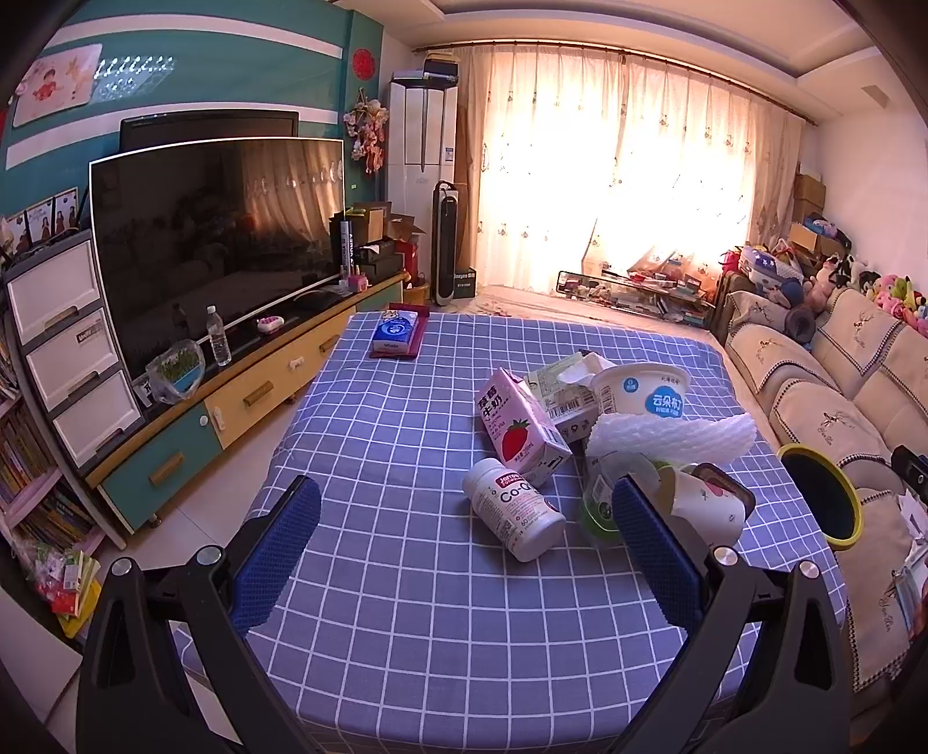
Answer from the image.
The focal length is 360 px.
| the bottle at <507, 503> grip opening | 4.5 cm |
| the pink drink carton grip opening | 5.7 cm |
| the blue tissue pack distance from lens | 51.6 cm |
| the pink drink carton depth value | 29.4 cm |
